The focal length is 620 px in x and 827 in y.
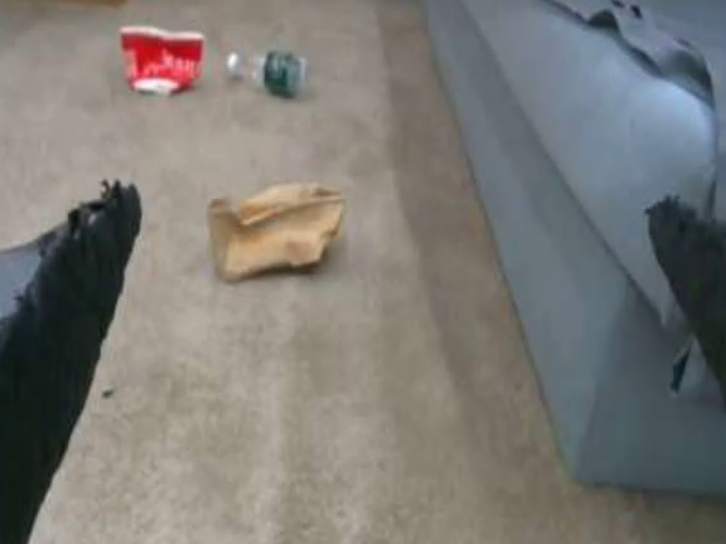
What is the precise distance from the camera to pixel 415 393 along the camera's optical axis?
2.238 ft

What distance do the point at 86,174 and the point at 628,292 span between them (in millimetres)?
776

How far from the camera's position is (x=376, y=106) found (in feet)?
3.987

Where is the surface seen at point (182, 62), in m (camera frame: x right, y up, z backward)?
(-0.354, 0.308, -1.161)

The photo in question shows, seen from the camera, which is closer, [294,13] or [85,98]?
[85,98]

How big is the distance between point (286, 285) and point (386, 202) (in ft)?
0.783

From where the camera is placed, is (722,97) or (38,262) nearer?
(38,262)

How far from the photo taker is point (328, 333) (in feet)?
2.409

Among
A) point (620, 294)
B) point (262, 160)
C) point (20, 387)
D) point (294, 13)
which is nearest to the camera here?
point (20, 387)

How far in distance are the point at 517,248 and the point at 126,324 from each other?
1.593ft

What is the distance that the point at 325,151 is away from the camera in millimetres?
1055

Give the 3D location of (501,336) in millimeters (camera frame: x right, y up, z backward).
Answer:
(169, -59, -766)

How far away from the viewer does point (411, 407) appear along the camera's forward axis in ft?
2.188

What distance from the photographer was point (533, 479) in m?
0.621

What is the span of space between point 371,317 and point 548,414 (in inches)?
8.73

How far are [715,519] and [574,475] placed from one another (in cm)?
13.1

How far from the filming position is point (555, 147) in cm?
61.3

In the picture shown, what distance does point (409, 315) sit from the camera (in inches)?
30.45

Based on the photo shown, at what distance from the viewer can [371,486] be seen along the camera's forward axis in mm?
592

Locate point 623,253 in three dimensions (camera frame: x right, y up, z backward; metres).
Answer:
(0.208, 0.012, -0.497)

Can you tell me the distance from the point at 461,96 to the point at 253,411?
65.8cm

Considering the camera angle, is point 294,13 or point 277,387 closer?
point 277,387

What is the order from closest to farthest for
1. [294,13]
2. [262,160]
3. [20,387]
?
[20,387], [262,160], [294,13]
